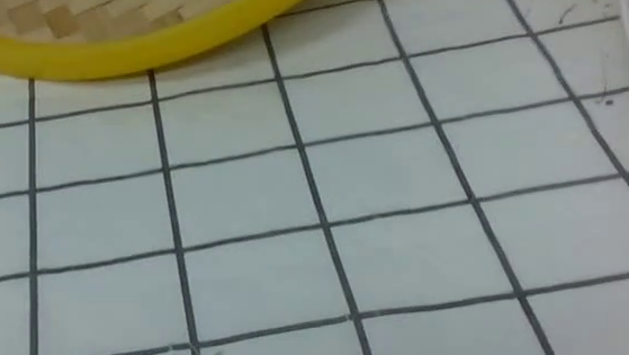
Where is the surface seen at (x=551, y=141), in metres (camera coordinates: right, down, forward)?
(0.077, -0.012, 0.351)

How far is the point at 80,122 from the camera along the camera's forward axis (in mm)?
367

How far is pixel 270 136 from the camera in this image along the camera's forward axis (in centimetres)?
35.7

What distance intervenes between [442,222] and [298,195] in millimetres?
46

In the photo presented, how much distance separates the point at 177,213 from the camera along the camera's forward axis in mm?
330

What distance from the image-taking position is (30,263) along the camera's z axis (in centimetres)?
31.5

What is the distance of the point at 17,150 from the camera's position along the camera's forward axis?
1.168 feet

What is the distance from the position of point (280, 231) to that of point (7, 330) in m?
0.09

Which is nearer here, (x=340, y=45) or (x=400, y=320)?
(x=400, y=320)

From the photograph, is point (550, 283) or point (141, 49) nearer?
point (550, 283)

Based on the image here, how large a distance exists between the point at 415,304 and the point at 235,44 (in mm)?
146

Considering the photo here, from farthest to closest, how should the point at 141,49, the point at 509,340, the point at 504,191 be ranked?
the point at 141,49
the point at 504,191
the point at 509,340

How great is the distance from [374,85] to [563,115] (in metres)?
0.07

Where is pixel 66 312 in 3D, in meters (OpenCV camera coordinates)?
(-0.074, 0.041, 0.300)

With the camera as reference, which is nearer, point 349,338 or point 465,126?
point 349,338

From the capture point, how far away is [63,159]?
35.1 centimetres

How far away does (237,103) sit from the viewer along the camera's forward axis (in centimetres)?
37.2

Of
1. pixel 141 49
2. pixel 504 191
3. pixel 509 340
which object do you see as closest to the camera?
pixel 509 340

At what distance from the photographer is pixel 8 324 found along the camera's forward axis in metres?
0.30

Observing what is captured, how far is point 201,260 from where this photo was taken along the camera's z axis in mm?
314

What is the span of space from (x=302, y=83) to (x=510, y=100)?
73 millimetres

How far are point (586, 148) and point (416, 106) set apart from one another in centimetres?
5.7

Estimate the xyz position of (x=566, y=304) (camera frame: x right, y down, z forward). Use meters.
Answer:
(0.070, 0.036, 0.300)
